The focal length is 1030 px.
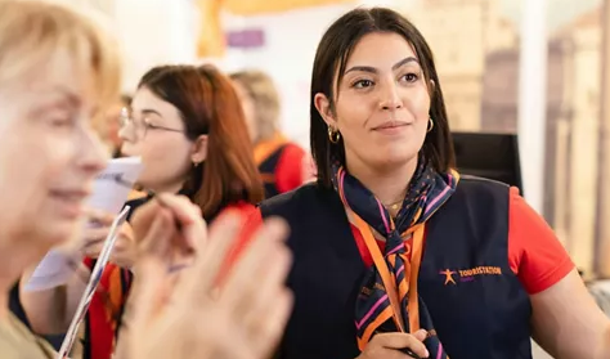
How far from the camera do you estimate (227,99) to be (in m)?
1.85

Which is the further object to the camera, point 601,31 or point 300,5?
point 601,31

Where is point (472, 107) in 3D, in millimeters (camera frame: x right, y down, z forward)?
(689, -296, 4235)

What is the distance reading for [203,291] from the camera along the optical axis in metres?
0.68

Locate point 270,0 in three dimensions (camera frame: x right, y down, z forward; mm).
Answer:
(-84, -443, 2547)

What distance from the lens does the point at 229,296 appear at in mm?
682

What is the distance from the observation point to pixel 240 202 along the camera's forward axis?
1.80 metres

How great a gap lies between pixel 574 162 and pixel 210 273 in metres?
3.55

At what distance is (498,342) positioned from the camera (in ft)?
5.59

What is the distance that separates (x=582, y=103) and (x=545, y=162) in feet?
0.92

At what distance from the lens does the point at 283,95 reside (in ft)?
12.3

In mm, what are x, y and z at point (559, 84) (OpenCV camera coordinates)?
(1012, -379, 4110)

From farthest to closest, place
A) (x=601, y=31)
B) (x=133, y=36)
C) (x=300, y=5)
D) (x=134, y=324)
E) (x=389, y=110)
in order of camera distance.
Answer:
(x=601, y=31) > (x=300, y=5) > (x=389, y=110) > (x=133, y=36) > (x=134, y=324)

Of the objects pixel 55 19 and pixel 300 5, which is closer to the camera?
pixel 55 19

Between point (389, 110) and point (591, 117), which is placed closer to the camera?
point (389, 110)

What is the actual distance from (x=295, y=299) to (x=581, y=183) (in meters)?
2.55

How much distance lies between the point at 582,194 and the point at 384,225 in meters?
2.47

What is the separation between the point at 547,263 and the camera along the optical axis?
5.68 feet

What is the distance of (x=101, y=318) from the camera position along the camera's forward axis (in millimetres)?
1164

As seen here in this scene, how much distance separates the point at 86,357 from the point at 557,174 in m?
3.24

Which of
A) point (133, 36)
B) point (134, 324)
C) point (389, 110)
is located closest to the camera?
point (134, 324)

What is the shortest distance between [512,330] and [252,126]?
214cm

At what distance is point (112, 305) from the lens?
1.09 meters
